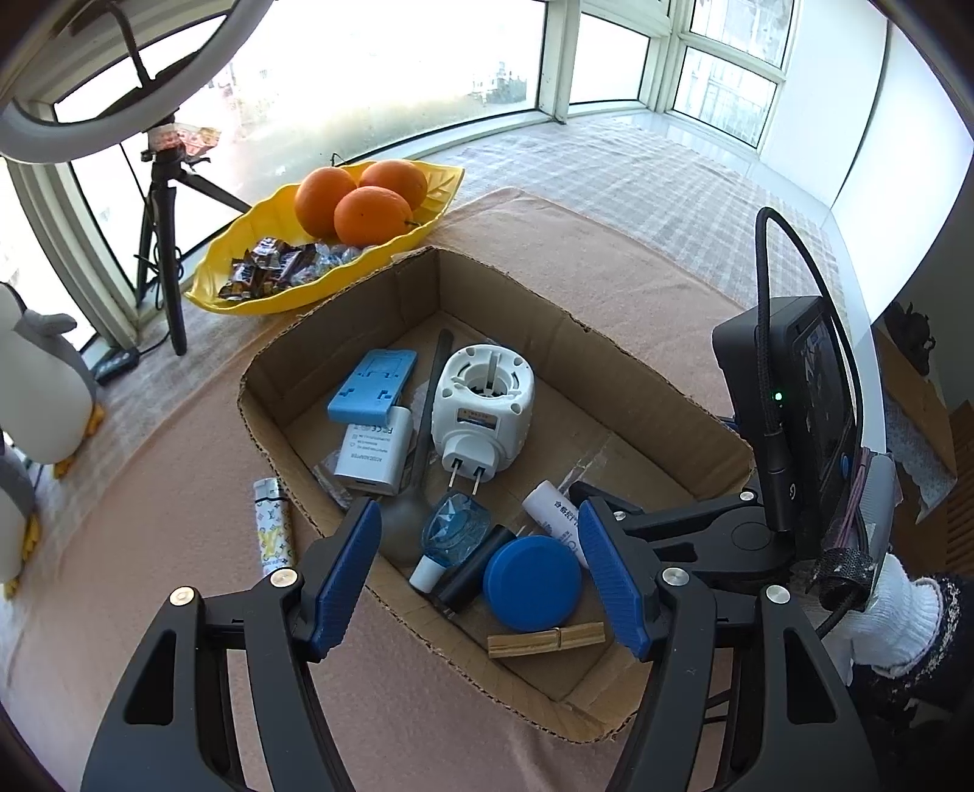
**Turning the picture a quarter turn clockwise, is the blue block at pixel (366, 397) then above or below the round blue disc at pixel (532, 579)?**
above

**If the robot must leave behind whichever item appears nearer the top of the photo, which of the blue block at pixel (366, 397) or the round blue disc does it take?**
the round blue disc

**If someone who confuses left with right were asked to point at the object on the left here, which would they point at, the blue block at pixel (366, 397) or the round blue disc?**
the round blue disc

